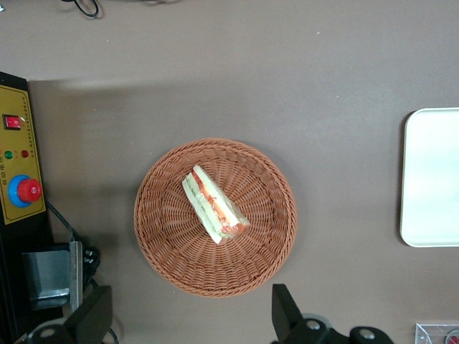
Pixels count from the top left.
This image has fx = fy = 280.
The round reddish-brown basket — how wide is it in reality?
~29.0 centimeters.

